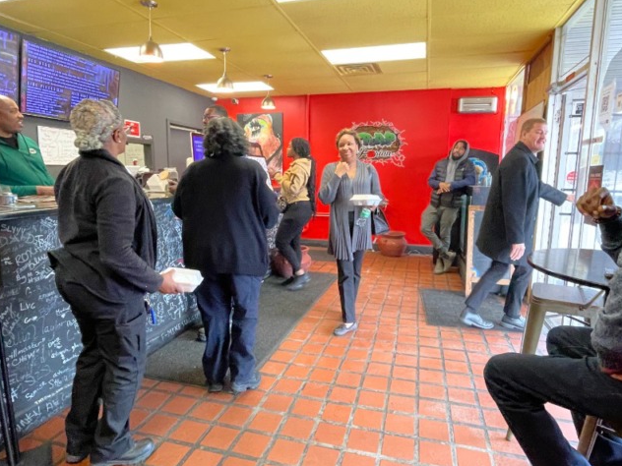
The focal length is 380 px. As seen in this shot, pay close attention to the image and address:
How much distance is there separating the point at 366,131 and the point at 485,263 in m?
3.19

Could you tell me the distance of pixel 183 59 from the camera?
14.9 feet

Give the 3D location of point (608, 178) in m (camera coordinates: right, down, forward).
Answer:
(2.02, -0.38, 2.52)

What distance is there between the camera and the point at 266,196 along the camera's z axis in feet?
6.78

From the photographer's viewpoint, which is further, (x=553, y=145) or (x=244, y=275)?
(x=553, y=145)

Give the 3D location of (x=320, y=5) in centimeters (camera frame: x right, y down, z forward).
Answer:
(8, -180, 294)

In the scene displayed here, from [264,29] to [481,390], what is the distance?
3417mm

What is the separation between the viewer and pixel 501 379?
1280 millimetres

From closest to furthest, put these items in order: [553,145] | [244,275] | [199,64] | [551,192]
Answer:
[244,275]
[551,192]
[553,145]
[199,64]

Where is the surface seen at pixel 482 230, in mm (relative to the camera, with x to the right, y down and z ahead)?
(1418, -26, 3094)

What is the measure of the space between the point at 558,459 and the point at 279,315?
8.15ft

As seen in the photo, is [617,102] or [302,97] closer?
[617,102]

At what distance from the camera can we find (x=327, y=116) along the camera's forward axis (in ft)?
21.3

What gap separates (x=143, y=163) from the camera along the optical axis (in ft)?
18.7

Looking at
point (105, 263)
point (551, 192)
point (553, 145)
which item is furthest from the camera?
point (553, 145)

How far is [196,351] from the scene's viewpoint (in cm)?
279

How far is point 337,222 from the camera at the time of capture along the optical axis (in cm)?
294

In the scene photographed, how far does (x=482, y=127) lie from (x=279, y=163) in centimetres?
347

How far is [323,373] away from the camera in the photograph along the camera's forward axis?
2.50m

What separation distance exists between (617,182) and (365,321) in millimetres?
2106

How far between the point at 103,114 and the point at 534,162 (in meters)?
2.82

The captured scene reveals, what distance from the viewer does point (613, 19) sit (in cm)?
247

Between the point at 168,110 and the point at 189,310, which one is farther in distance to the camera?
the point at 168,110
